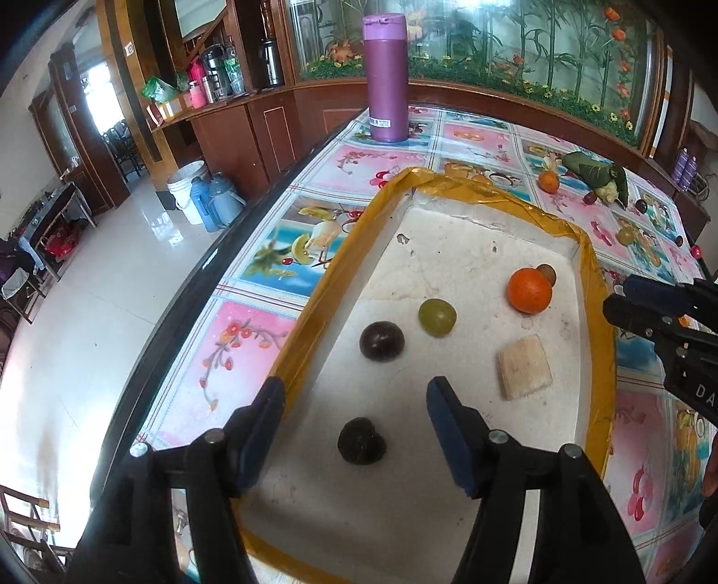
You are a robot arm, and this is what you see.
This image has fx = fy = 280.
The difference in camera distance, the surface at <343, 144> minus the surface at <582, 395>, is twenty-three centimetres.
The scene depth at the surface at <331, 401> is sixteen centimetres.
The segment joining the surface at <331, 401> and the surface at <343, 144> has a length of thirty-six centimetres.
Straight-line distance, the surface at <234, 160> to the surface at <284, 104>: forty-three centimetres.
Of the surface at <467, 169> and the surface at <234, 160>, the one with the larger depth is the surface at <234, 160>.
